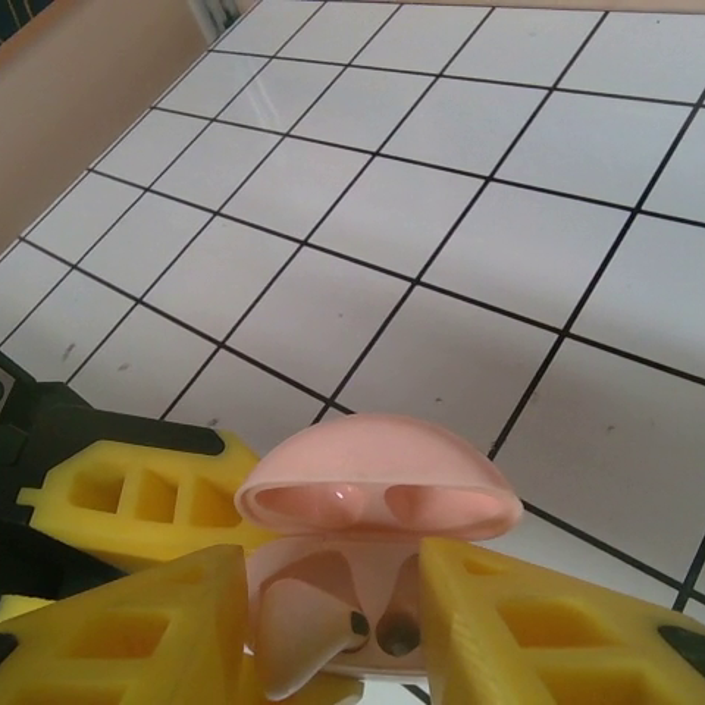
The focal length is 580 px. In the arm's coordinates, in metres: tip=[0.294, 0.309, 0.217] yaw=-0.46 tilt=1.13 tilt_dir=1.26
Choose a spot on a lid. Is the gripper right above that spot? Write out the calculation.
Lid: pixel (363, 476)
Spot straight below the gripper: (333, 574)
Gap right in the picture ≈ 0.010 m
Gap up in the picture ≈ 0.008 m
Picture right, in the arm's axes = (cos(yaw), sin(yaw)) = (cos(-0.46), sin(-0.46)) = (0.896, -0.444)
Picture up, in the arm's axes = (-sin(yaw), cos(yaw)) = (0.444, 0.896)
Move = gap right × picture right + gap up × picture up = 0.010 × (0.896, -0.444) + 0.008 × (0.444, 0.896) = (0.013, 0.003) m
New position = tip + move = (0.294, 0.309) + (0.013, 0.003) = (0.307, 0.312) m
Distance to move = √(0.013² + 0.003²) = 0.013 m
Lined up (within 0.02 m)? 0.013 < 0.02, so yes
